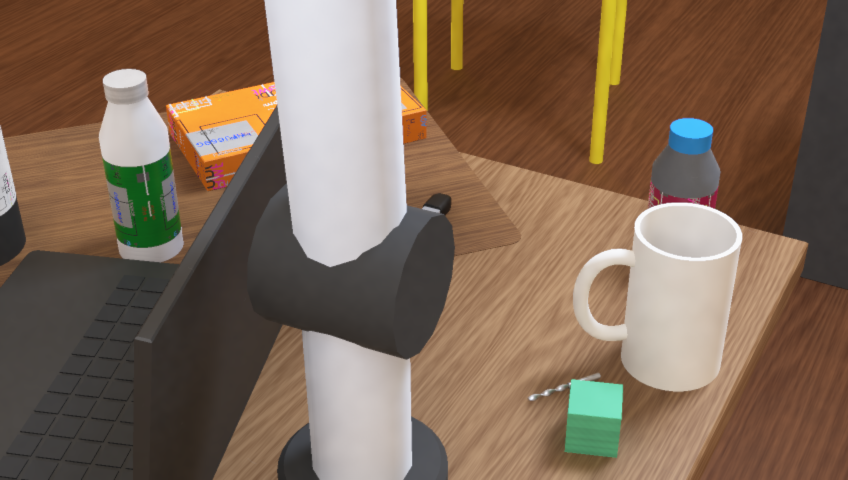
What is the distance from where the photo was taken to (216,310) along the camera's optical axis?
0.625 meters

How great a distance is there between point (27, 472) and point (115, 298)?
173 mm

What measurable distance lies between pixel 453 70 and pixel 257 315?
222.2cm

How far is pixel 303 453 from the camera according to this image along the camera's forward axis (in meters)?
0.689

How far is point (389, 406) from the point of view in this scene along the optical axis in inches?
24.93

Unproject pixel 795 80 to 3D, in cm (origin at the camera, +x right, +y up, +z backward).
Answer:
(88.2, 37.8, -285.1)

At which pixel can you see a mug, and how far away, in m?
[671,295], 0.744 m

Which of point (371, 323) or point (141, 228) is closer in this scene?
point (371, 323)

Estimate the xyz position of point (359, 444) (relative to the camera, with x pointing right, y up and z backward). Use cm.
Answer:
(-3.4, -10.9, -64.0)

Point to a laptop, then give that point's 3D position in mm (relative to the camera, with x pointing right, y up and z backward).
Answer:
(177,348), at (-115, -51, -562)

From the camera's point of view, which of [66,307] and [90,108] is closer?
[66,307]

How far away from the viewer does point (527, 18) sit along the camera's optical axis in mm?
3166

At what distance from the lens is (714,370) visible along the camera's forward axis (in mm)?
788

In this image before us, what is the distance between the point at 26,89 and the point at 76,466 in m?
2.303

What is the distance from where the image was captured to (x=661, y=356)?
2.532ft

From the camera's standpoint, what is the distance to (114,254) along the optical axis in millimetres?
919

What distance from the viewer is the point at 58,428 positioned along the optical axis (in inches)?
29.09

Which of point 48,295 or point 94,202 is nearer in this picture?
point 48,295

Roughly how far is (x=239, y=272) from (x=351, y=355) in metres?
0.094
